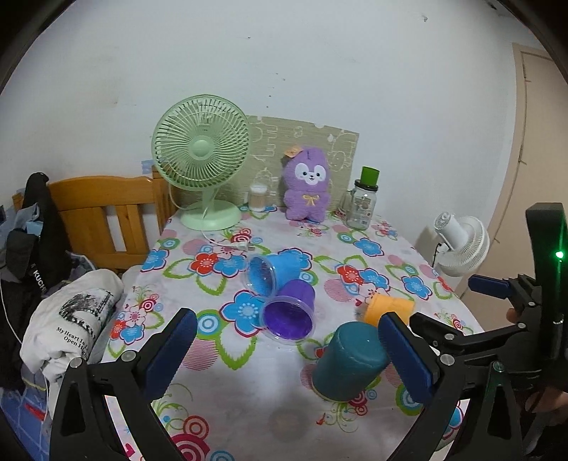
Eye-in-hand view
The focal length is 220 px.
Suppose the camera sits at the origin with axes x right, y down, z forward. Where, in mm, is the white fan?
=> (754, -39, 686)
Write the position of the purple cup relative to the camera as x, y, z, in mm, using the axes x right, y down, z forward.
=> (1, 106, 315)
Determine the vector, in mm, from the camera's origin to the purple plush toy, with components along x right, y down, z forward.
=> (58, -208, 593)
